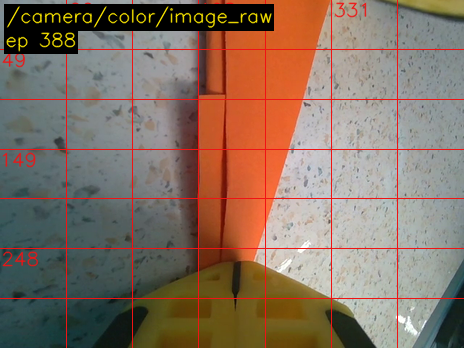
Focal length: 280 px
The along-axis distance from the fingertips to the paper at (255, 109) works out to 0.8 inches.
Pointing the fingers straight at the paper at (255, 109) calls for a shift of 0.2 inches to the right and 2.0 inches up.
